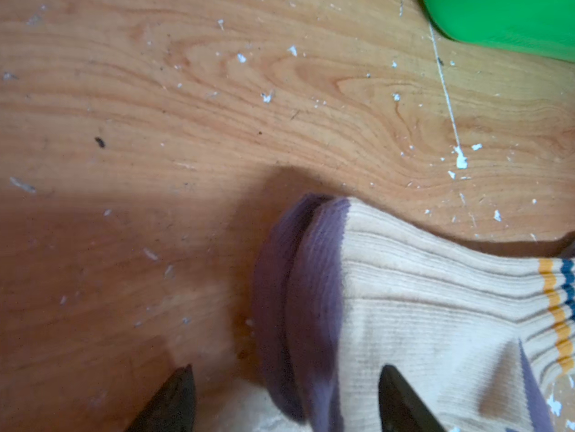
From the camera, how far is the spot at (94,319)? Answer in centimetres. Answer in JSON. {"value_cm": 9.0}
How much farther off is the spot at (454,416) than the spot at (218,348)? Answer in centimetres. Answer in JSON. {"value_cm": 3.7}
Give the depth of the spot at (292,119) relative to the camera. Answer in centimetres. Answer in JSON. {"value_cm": 13.3}
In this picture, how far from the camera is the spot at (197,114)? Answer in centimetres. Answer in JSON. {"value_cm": 11.3}
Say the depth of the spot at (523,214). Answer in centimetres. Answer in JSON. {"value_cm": 21.2}
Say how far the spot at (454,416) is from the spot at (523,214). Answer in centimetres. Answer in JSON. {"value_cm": 14.0}
